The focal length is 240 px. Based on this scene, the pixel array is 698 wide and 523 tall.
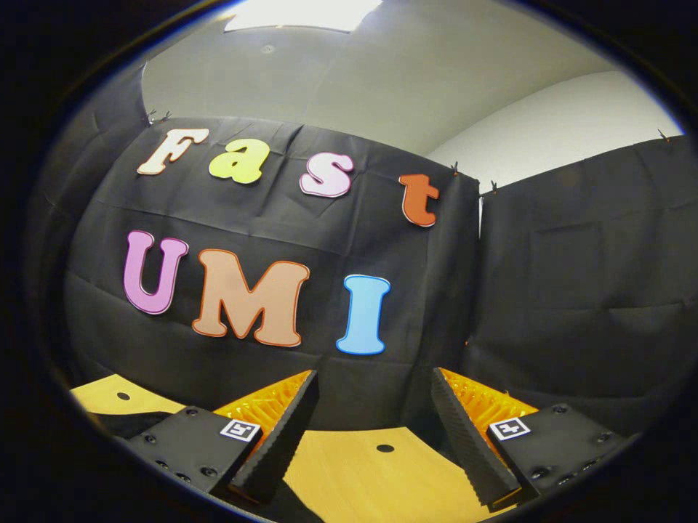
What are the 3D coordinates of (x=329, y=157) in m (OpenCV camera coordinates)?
(-0.086, -0.483, 0.901)

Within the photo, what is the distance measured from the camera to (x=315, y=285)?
0.743 meters

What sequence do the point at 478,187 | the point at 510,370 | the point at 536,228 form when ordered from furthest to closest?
the point at 478,187, the point at 536,228, the point at 510,370

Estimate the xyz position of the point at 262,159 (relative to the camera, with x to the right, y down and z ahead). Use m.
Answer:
(-0.340, -0.453, 0.812)

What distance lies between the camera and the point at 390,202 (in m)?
0.912

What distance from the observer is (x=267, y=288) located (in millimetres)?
692

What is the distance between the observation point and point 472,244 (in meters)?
1.002

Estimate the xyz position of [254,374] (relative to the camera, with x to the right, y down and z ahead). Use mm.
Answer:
(-295, 376, 609)

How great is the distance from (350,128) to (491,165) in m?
1.663

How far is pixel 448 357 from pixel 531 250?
621 millimetres

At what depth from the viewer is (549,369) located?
1.712 ft

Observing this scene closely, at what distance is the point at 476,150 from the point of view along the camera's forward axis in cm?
186.1

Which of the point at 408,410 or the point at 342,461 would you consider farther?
the point at 408,410

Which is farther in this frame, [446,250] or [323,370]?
[446,250]

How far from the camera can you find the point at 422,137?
2.493 meters

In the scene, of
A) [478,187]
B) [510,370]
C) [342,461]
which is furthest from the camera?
[478,187]

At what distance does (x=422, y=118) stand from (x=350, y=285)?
98.39 inches

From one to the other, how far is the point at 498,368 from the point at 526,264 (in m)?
0.505

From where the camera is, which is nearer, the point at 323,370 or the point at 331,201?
the point at 323,370

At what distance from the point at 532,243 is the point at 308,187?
0.951 m

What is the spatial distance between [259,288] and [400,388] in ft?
1.967

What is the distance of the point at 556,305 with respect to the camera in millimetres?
608

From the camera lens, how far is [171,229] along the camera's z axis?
64.6 cm
